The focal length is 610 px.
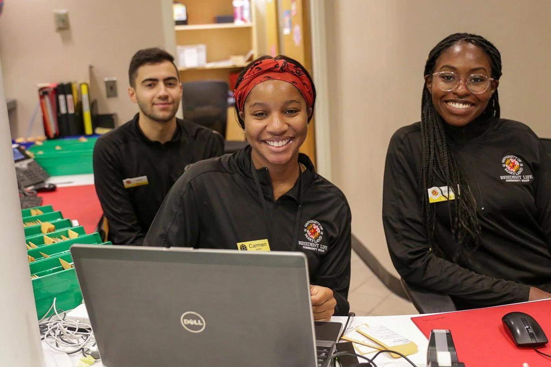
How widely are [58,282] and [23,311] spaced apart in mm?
394

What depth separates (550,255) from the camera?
2.01 m

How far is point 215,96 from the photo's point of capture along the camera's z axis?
197 inches

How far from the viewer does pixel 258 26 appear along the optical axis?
670cm

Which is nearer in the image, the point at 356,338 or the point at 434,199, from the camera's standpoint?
the point at 356,338

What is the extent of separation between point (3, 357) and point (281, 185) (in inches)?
32.8

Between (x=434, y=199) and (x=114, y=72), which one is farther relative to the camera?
(x=114, y=72)

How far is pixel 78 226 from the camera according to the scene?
2095 mm

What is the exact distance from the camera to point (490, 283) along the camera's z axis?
1.83 metres

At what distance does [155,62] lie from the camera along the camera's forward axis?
272cm

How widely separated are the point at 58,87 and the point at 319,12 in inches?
73.8

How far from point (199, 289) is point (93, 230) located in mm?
1539

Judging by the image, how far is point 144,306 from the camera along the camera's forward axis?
1.17 metres

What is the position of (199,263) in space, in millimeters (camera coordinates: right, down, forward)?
(-135, 141, 1091)

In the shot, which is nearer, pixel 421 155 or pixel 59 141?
pixel 421 155

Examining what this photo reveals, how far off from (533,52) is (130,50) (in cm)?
259

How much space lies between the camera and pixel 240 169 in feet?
5.65

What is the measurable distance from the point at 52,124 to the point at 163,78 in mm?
1589

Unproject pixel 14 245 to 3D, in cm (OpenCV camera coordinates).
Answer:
(-51, 12, 121)

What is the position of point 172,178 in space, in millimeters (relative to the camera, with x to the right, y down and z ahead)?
(-454, -23, 2710)

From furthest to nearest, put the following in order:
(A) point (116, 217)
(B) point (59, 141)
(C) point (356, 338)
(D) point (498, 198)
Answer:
(B) point (59, 141) → (A) point (116, 217) → (D) point (498, 198) → (C) point (356, 338)

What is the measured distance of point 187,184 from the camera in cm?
170

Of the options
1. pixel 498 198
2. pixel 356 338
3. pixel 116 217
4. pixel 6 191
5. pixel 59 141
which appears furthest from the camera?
pixel 59 141
